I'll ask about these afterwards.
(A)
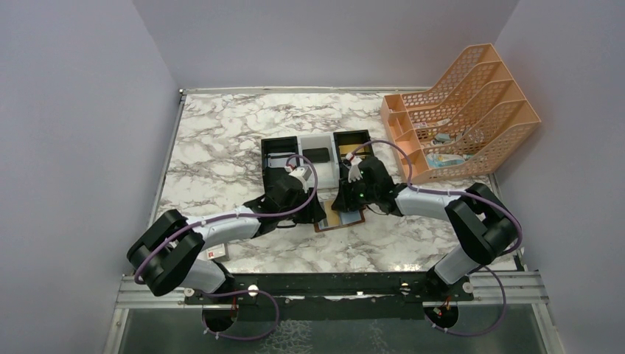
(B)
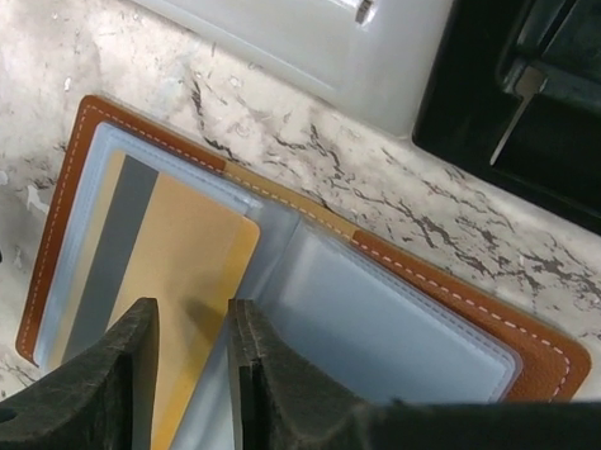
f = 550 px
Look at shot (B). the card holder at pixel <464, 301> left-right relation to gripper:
Right
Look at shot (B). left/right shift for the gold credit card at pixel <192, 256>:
Left 0.001 m
